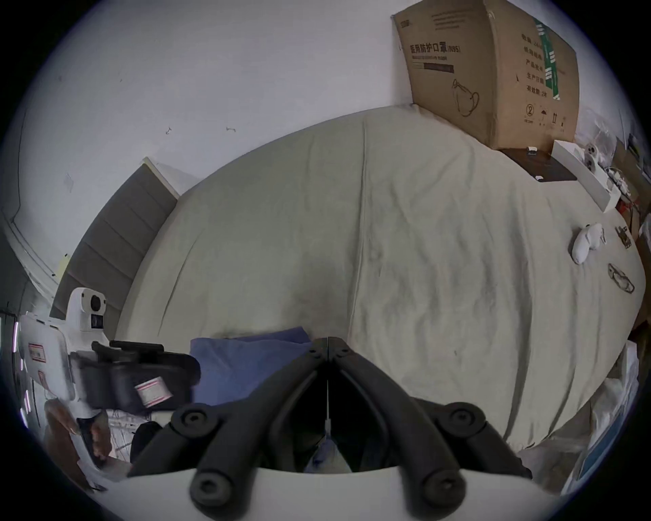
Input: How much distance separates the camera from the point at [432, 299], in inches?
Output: It's about 8.3 in away.
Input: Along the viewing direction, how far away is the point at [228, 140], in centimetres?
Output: Roughly 81.2 cm from the viewpoint.
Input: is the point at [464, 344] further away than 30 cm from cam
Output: No
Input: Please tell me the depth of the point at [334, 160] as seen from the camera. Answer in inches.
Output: About 18.9 in.
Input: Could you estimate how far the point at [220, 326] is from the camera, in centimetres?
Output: It's roughly 29.1 cm from the lens.
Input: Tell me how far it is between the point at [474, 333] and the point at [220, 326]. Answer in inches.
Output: About 14.8 in.
